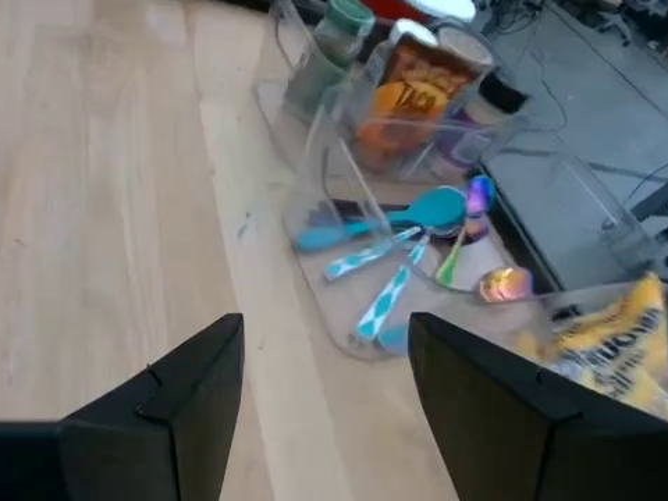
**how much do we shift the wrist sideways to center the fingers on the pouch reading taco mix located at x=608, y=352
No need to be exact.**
0.18 m to the right

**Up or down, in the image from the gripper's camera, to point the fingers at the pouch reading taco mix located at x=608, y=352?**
Down

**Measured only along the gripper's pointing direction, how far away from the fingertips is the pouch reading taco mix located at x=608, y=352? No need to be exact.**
0.12 m

